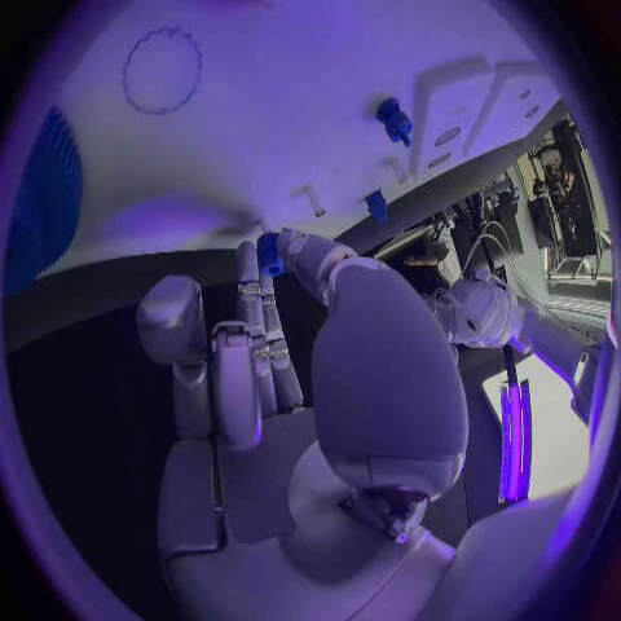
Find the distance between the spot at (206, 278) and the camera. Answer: Maybe 18.5 centimetres.
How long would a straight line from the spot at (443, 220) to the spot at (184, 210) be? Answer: Around 142.4 centimetres, point to point.
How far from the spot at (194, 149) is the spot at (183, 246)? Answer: It's about 6.5 centimetres.
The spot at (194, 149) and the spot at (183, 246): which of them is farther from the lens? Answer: the spot at (183, 246)
